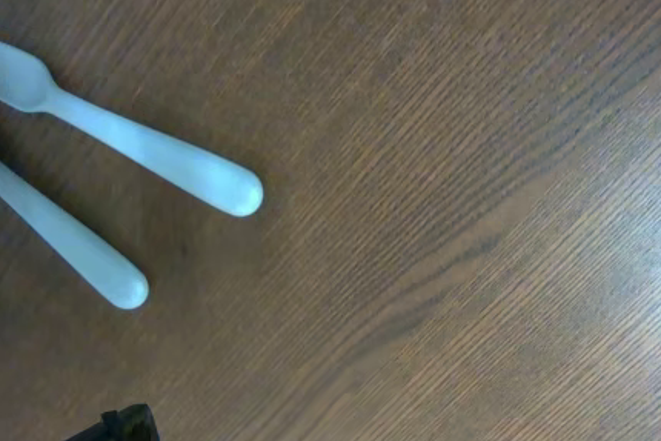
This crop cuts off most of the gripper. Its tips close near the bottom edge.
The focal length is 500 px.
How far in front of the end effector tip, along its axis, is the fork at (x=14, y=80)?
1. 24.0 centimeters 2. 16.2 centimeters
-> 2
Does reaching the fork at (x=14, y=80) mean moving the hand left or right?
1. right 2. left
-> 2
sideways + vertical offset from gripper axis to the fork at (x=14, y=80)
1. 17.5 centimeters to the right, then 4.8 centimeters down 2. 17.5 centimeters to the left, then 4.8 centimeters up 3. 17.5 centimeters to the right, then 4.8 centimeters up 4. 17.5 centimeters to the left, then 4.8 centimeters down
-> 2
